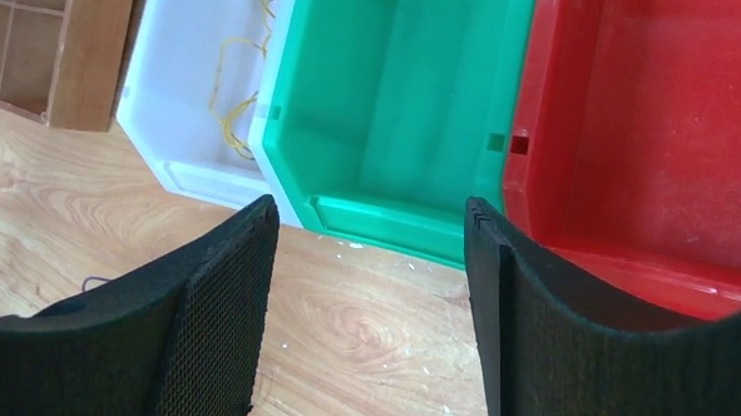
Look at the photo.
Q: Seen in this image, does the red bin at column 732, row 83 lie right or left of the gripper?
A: Right.
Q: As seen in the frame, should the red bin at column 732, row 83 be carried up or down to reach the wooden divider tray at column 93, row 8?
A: Up.
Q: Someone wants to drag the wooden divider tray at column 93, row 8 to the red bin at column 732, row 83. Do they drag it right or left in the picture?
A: Right.
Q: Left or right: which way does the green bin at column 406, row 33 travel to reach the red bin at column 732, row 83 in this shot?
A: Right.
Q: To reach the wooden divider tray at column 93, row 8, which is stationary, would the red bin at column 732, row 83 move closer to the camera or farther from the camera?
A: Farther.
